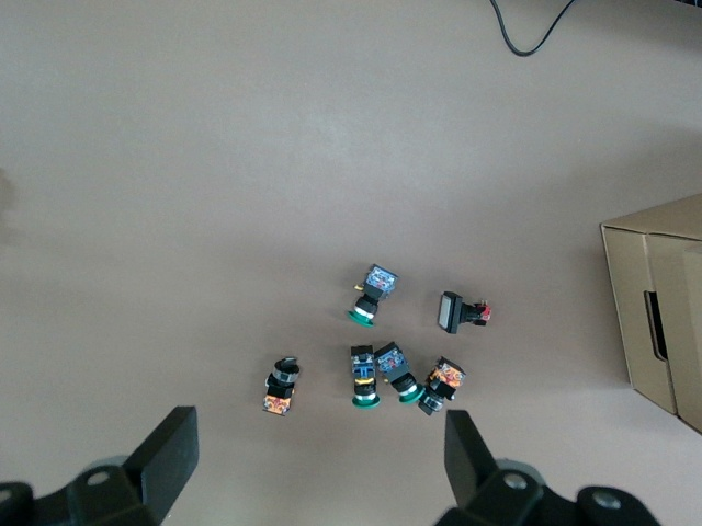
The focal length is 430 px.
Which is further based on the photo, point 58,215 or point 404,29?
point 58,215

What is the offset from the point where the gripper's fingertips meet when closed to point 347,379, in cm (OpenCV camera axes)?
(0.2, 10.0, 42.6)

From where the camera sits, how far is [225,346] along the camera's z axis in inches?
22.90

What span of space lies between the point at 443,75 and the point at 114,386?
1.996 feet

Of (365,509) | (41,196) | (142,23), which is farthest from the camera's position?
(365,509)

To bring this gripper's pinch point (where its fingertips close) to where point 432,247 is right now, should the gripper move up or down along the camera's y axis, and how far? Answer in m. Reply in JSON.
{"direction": "up", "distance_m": 0.083}

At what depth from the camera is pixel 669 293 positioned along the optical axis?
1.490ft

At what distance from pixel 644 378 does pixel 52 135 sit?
82.9 centimetres

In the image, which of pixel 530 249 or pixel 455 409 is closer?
pixel 530 249

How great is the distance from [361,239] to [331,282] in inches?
2.73

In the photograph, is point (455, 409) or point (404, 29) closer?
point (404, 29)

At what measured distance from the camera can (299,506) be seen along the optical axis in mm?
620

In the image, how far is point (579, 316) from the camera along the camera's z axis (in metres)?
0.576

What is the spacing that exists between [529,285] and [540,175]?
0.145 m

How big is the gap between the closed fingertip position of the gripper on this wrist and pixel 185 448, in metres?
0.051

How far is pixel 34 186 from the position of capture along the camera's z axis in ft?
1.794

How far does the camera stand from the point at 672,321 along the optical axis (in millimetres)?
461

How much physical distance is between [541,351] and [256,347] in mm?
393

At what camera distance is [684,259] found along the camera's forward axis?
405 mm

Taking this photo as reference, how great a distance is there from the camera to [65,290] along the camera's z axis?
569mm

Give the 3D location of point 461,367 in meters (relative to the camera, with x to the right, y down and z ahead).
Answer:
(0.149, 0.142, 0.586)

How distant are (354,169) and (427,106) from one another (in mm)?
119

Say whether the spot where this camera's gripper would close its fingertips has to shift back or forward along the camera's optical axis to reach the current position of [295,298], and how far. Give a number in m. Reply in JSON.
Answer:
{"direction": "forward", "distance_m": 0.407}

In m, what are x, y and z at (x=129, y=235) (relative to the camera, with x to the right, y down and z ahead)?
(-0.295, -0.039, 0.557)

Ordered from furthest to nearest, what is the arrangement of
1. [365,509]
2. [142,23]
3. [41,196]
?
1. [365,509]
2. [41,196]
3. [142,23]

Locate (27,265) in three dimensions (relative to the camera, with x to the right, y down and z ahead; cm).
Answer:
(-43.6, 0.1, 56.3)

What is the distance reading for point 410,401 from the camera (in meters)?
0.559
